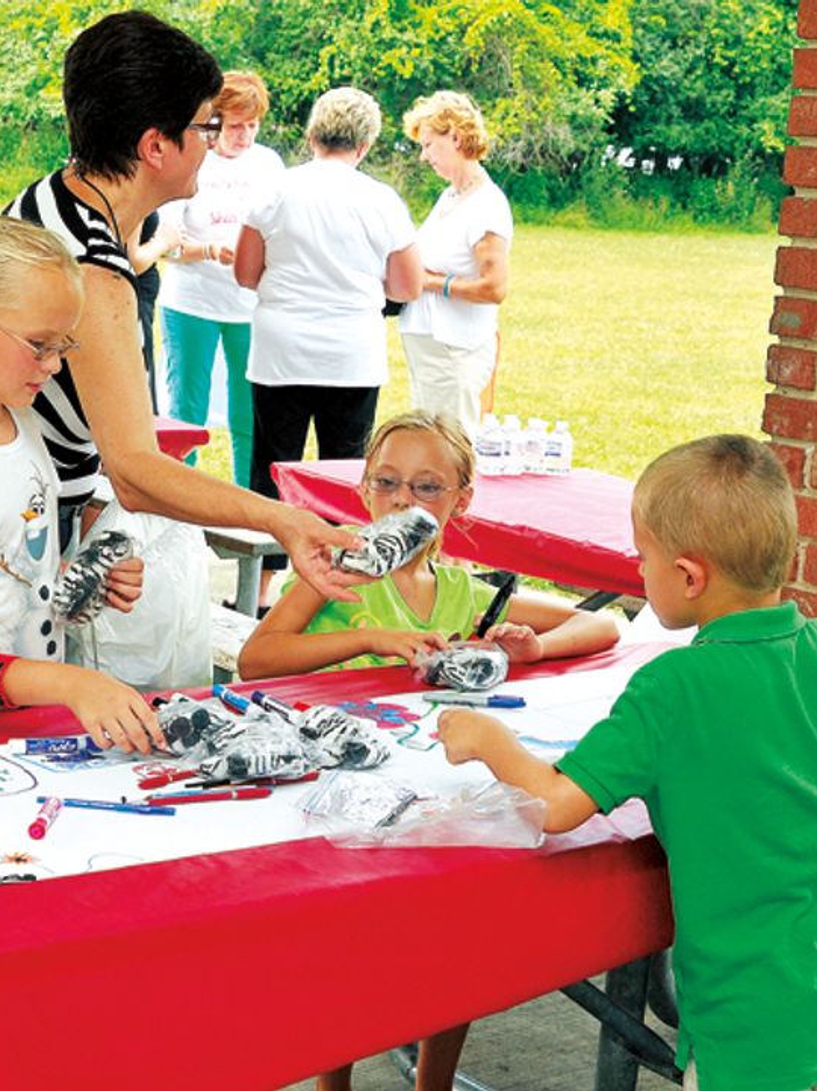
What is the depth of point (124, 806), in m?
2.475
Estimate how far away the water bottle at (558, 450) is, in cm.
579.7
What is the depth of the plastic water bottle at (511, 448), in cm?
576.6
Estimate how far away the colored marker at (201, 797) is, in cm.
254.5
